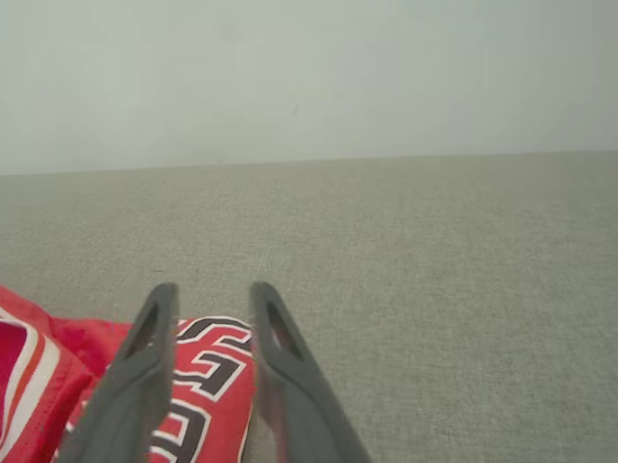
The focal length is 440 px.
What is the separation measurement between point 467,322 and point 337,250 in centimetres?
8.7

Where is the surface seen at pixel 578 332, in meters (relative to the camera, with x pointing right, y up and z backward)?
(0.126, -0.048, -0.229)

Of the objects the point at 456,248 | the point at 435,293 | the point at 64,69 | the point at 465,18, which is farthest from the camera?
the point at 64,69

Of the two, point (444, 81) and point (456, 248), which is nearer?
point (456, 248)

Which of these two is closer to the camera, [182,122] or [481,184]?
[481,184]

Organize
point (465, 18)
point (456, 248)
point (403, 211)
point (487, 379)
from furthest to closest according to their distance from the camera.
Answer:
1. point (465, 18)
2. point (403, 211)
3. point (456, 248)
4. point (487, 379)

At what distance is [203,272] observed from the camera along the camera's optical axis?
10.80 inches

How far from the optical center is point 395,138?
557mm

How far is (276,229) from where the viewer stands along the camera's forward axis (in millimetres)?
312

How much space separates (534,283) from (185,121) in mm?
452

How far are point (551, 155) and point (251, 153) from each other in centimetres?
33.3

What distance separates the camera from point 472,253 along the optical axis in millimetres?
282

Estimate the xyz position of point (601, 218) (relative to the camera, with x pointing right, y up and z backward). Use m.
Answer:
(0.181, 0.008, -0.310)

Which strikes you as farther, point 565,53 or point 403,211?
point 565,53

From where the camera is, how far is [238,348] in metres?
0.193

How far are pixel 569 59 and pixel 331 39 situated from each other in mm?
240

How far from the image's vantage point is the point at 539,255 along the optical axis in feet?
0.913

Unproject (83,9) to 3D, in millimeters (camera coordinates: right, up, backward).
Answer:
(-270, 270, -496)

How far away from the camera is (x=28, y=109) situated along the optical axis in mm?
575

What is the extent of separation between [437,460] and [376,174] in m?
0.246

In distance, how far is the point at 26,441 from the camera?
0.140 metres

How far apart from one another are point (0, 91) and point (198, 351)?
0.599 metres

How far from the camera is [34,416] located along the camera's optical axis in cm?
14.3
